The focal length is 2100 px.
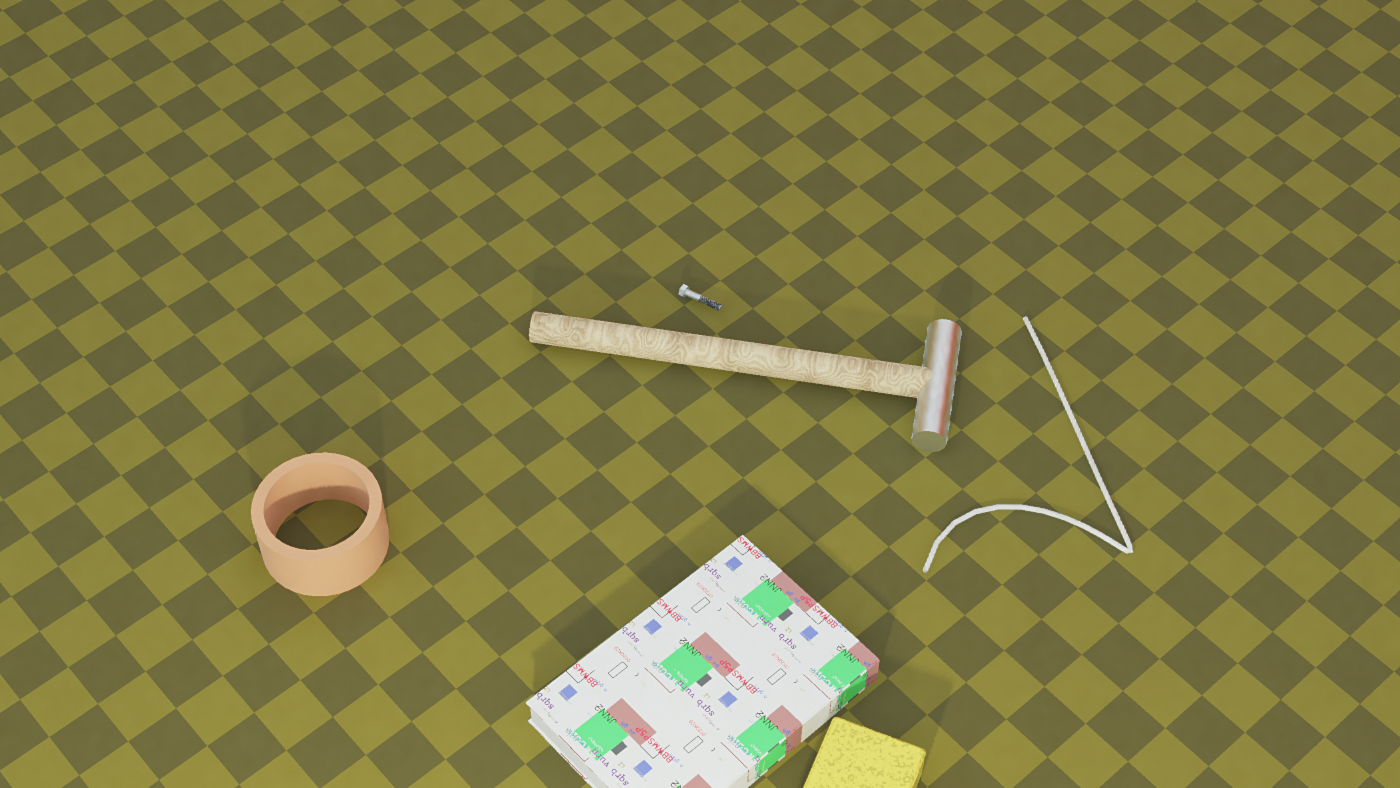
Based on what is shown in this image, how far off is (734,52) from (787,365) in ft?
1.22

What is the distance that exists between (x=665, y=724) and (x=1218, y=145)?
2.422 feet

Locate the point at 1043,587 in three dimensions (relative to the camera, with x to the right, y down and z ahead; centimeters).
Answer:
(25.0, 14.1, 153.1)

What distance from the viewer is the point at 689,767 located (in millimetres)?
1412

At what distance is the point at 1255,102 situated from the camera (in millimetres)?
1830

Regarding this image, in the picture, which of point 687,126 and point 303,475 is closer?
point 303,475

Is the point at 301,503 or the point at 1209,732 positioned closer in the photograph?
the point at 1209,732

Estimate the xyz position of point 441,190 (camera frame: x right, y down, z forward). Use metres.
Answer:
(-0.217, -0.171, 1.763)

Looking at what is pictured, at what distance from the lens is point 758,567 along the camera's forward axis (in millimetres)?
1508

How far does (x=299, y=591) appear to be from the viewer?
4.995 ft

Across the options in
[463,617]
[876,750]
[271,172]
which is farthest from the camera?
[271,172]

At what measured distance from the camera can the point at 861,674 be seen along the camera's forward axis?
1.46m

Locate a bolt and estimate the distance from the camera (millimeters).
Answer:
(698,297), 1685 millimeters

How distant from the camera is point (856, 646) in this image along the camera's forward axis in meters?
1.47

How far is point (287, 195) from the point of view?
175.9 centimetres

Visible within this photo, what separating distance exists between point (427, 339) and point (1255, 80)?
763 millimetres

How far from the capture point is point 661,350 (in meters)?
1.64

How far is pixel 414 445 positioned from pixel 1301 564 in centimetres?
66.8

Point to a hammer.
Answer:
(782, 362)
